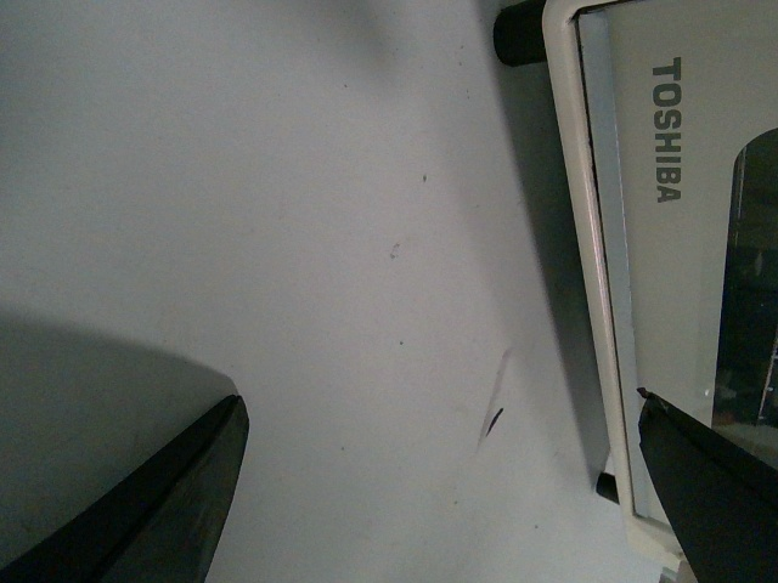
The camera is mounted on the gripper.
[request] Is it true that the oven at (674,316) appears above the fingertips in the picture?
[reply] Yes.
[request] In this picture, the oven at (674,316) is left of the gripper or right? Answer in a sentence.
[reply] Horizontally, the oven at (674,316) is offset from the gripper to the right.
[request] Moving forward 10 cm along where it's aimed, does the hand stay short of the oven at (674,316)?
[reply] no
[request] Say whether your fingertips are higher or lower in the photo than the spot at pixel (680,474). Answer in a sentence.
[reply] In the photo, the fingertips appear higher than the spot at pixel (680,474).
